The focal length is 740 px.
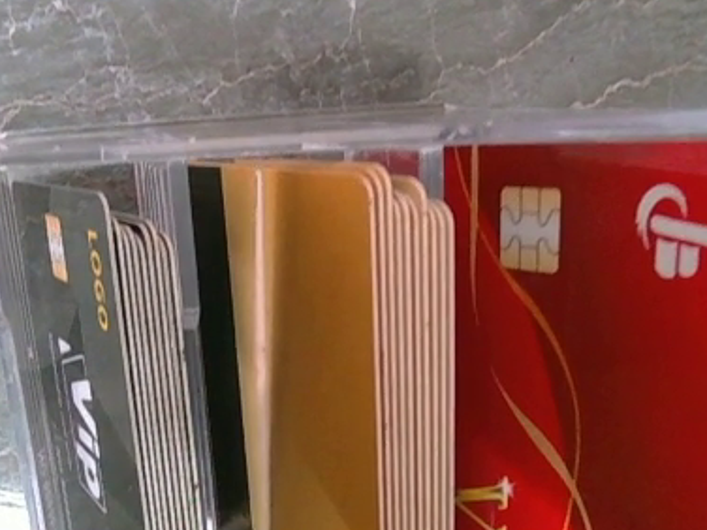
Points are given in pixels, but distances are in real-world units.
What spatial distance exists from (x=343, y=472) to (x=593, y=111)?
0.09m

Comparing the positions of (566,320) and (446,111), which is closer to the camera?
(566,320)

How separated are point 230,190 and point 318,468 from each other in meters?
0.04

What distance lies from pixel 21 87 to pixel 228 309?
7.7 cm

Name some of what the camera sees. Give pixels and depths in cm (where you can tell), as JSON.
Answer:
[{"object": "tan credit card", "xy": [324, 337], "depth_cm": 9.4}, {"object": "black card", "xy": [81, 374], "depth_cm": 11.5}, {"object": "clear rack", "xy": [226, 132]}, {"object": "red card", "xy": [604, 374], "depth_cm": 9.4}]

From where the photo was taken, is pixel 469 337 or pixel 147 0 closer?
pixel 469 337

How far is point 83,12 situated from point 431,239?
3.68 inches

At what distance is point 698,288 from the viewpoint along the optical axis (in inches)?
3.35

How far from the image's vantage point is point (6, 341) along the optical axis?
154mm

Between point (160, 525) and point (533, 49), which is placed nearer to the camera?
point (160, 525)

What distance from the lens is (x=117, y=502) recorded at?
115 mm

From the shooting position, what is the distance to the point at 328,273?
9.1cm

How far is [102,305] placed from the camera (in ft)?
0.34

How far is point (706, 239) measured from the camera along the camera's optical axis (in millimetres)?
84

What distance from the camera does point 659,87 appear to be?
0.15 meters

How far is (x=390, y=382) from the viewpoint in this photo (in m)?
0.09

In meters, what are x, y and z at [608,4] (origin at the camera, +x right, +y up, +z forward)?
(0.046, 0.047, 0.143)

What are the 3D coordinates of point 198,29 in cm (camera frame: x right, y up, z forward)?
(-3.0, 4.5, 14.2)
